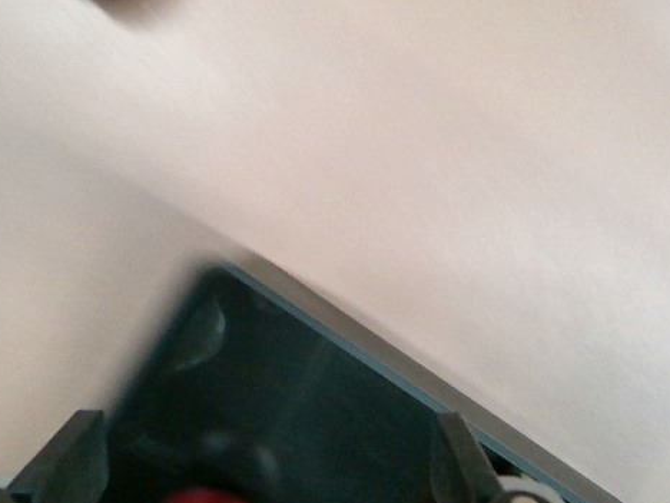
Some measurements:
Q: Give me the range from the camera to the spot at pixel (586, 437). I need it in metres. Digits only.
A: 0.351
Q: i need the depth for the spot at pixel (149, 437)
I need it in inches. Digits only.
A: 13.9
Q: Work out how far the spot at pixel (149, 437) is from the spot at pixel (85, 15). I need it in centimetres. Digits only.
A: 26.6
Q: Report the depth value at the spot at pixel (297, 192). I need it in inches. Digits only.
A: 13.1
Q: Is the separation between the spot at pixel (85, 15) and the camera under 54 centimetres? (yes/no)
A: yes
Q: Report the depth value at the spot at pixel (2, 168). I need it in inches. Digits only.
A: 13.1
